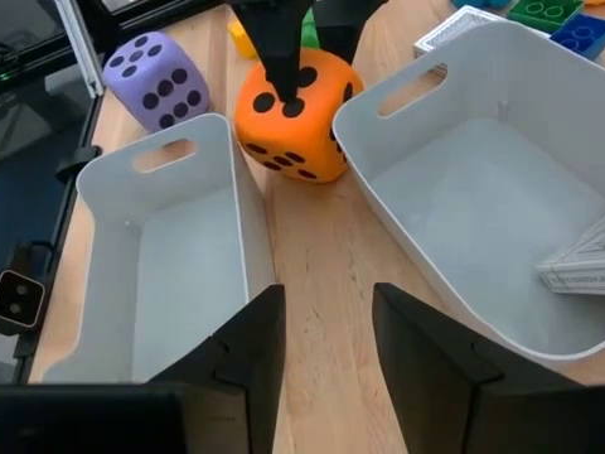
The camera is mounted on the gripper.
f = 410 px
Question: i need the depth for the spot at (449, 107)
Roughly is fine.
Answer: 31 cm

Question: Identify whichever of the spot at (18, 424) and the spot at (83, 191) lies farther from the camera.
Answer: the spot at (83, 191)

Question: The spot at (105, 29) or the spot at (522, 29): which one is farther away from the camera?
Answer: the spot at (105, 29)

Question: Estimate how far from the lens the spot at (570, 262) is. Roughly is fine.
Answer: 22 cm

